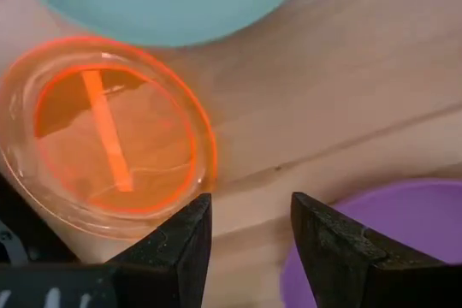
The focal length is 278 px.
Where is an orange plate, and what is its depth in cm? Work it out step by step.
Position in the image: (110, 136)
Edges: (45, 45), (158, 218)
Apparent size = √((158 - 45)² + (218 - 45)²) = 207 px
True size ≈ 15.0 cm
Distance from the camera = focal length · true size / apparent size = 278 · 15.0 / 207 = 20.1 cm
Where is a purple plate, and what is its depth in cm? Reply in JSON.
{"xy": [430, 218], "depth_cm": 22.3}
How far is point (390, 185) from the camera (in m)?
0.20
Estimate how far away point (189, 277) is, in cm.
6.8
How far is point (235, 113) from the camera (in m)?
0.19
